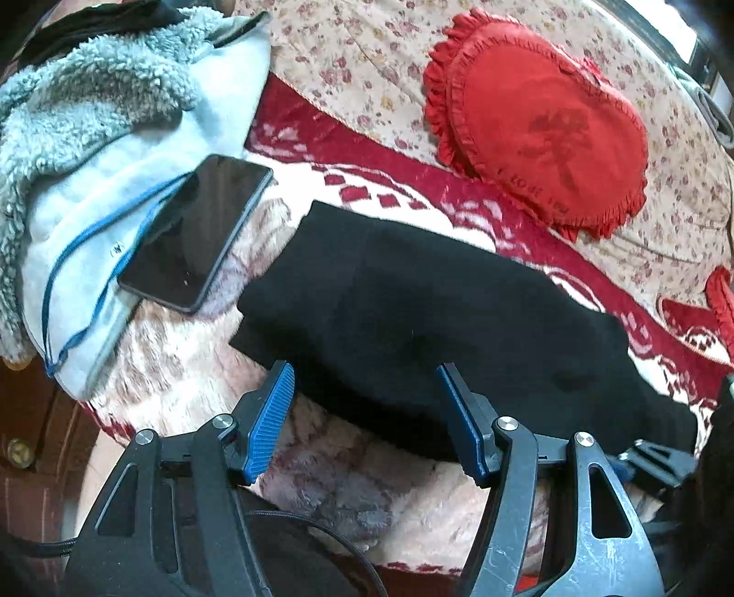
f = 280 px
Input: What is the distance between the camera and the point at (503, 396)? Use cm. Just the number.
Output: 14.4
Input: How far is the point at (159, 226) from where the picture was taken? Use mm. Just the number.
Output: 176
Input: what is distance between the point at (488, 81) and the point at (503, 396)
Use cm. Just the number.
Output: 38.6
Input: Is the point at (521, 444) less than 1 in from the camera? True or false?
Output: False.
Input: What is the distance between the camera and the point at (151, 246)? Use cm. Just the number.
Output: 16.7
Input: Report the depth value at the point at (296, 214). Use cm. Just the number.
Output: 21.8
